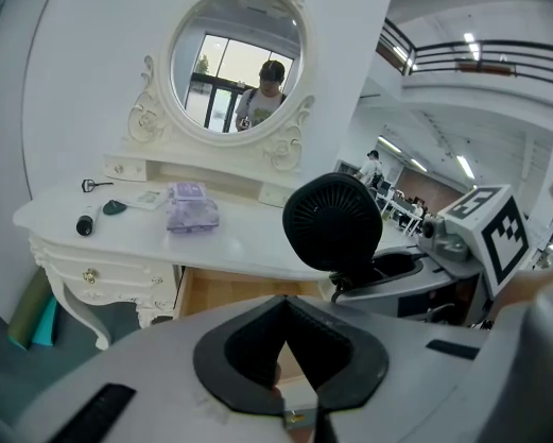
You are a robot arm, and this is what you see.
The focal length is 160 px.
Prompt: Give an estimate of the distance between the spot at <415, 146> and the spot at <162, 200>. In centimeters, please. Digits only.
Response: 535.0

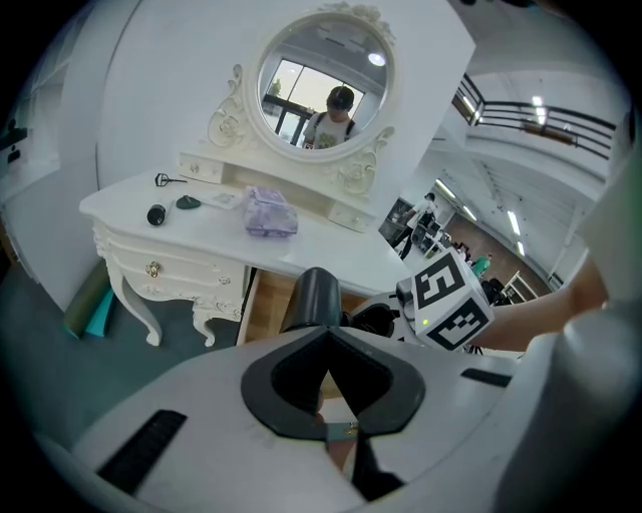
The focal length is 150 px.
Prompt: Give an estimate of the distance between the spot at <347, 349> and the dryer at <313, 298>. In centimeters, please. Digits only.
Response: 8.7

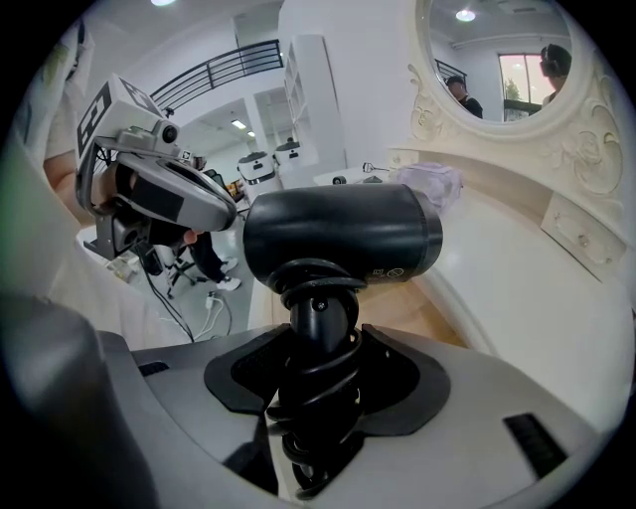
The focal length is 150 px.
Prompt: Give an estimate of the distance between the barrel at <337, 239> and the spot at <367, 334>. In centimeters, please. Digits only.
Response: 6.6

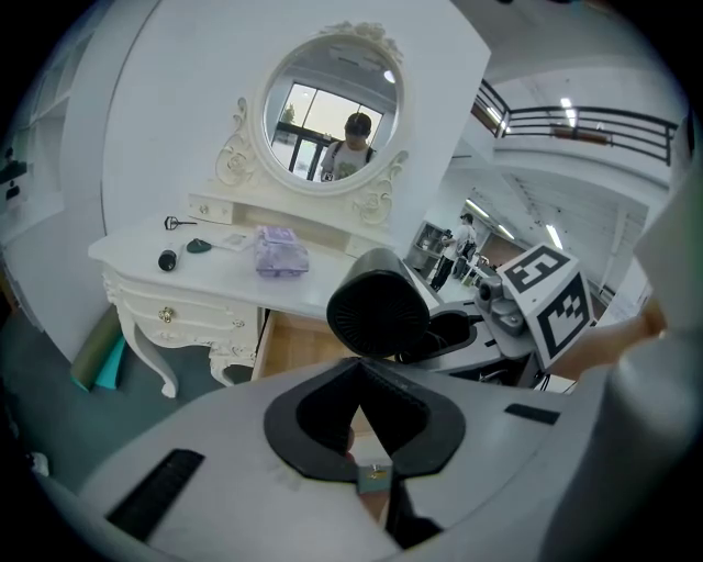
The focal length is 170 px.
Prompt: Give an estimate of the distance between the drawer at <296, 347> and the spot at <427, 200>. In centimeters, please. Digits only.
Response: 73.3

